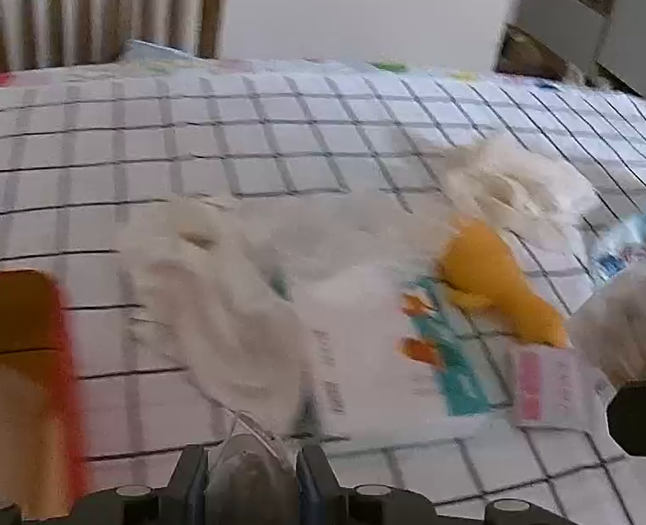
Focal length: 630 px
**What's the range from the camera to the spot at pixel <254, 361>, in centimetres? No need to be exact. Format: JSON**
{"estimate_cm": 31}

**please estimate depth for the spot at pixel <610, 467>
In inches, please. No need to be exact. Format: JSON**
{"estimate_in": 12}

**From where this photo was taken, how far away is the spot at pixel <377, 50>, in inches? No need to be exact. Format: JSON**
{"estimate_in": 54}

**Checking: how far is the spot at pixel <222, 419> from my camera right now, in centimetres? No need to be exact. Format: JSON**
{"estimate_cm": 29}

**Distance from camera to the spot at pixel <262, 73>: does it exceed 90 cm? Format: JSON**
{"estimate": false}

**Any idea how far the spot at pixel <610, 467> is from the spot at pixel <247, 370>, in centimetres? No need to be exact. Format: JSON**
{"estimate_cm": 20}

